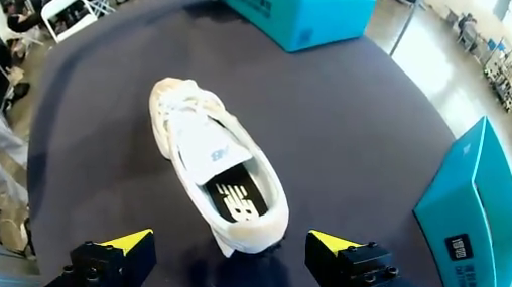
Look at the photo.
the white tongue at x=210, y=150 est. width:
2.3 inches.
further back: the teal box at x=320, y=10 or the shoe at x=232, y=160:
The teal box.
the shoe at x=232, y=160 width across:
3.4 inches.
